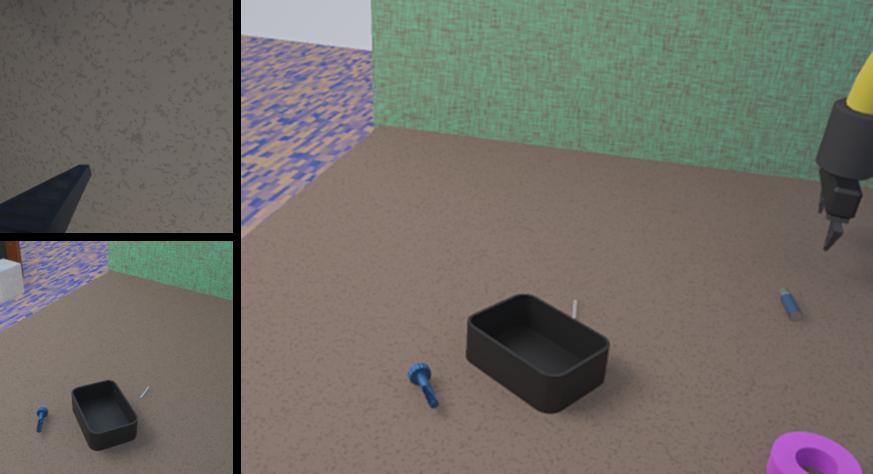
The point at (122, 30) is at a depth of 12.8 cm.
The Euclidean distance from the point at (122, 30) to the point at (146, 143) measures 6.0 cm.
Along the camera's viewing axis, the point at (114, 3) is 12.3 cm out.
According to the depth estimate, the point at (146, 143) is 15.3 cm from the camera.
